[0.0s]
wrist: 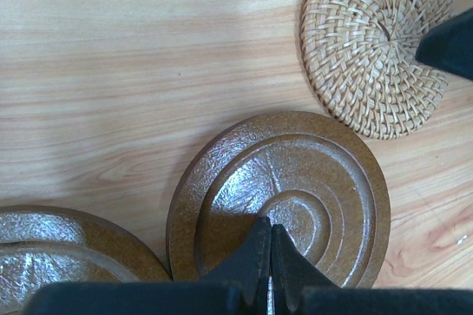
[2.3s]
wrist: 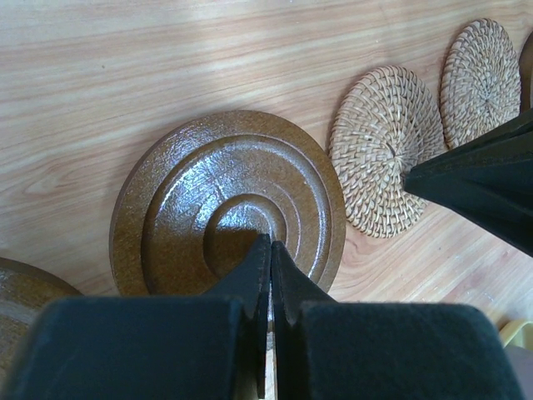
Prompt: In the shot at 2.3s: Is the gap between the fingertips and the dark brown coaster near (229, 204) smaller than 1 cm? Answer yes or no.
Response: no

